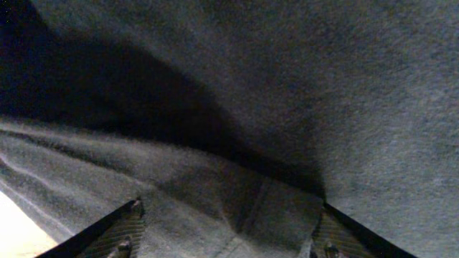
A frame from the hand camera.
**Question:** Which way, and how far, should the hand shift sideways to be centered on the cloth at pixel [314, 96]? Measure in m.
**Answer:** 0.032 m to the right

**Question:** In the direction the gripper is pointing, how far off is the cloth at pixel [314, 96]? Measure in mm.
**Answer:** 10 mm

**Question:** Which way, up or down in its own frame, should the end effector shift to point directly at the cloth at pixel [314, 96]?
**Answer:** up

